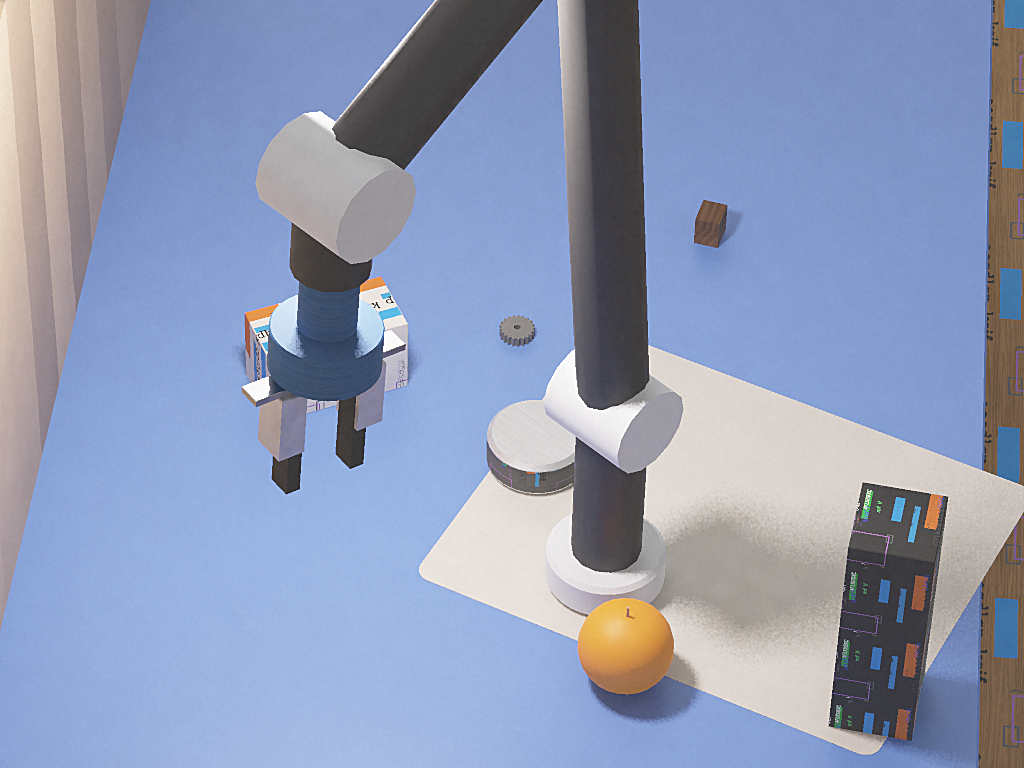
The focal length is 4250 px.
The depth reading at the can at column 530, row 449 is 3.57 meters.
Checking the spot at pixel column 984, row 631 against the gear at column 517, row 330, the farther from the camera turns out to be the spot at pixel column 984, row 631.
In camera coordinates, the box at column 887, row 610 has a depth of 3.29 meters.
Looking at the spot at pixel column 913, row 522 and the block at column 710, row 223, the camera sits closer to the spot at pixel column 913, row 522.
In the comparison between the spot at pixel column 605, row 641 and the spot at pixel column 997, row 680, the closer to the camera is the spot at pixel column 605, row 641.
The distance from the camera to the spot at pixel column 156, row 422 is 3.63 meters.
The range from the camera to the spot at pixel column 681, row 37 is 4.01 meters.
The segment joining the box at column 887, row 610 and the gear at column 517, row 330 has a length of 0.55 meters.
